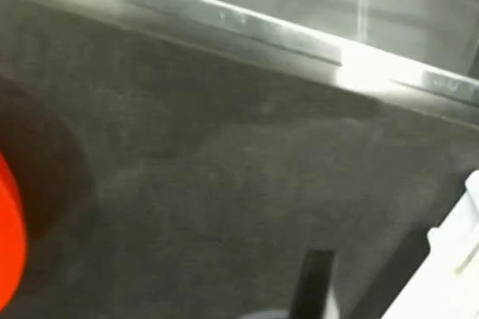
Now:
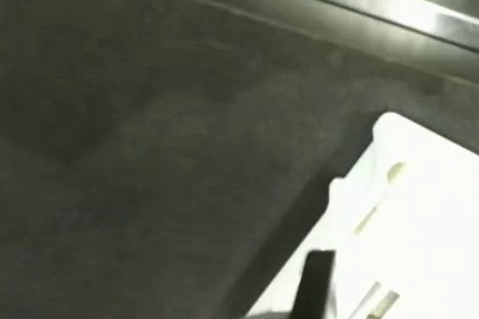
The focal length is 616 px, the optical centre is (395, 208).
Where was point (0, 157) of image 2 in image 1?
[166, 221]
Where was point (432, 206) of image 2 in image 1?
out of view
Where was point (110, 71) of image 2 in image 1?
[265, 147]
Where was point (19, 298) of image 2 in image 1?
out of view
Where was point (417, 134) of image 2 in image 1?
out of view
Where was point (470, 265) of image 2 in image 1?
out of view
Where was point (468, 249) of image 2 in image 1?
out of view
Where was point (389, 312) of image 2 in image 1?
out of view
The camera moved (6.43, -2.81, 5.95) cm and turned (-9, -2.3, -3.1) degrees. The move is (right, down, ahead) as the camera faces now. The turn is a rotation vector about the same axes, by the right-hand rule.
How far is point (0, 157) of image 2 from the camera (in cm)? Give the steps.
In image 1: (166, 221)
Lens distortion: small
Corrected for the turn = (166, 221) rotated by (9, 2.3, 3.1) degrees = (194, 112)
Disparity in x = 194 − 0 = 194 px
Pixels from centre = 194 − 395 = -201 px
Depth = (focal length × move right − pixels from centre × move ahead) / disparity = (616 × 6.43 − (-201) × 5.95) / 194 = (3960.88 − (-1195.95)) / 194 = 5156.83 / 194 = 26.6 cm
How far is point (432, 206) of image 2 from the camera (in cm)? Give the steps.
In image 1: out of view, so can't triangulate
Estimated depth ≈ 24.8 cm
